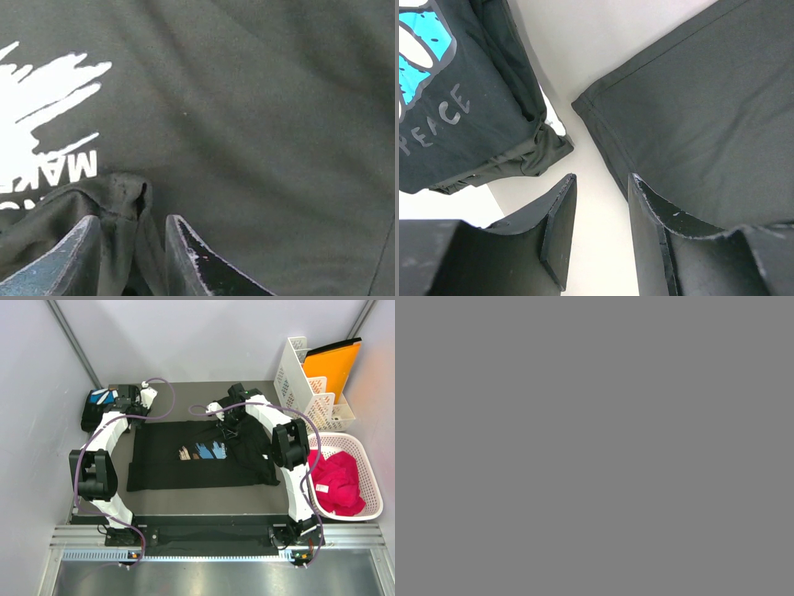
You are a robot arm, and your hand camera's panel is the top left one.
Please say distance from gripper finger tip until the spread t-shirt at 263,66. Reply in plain English.
Answer:
The spread t-shirt at 263,66 is 75 millimeters away.
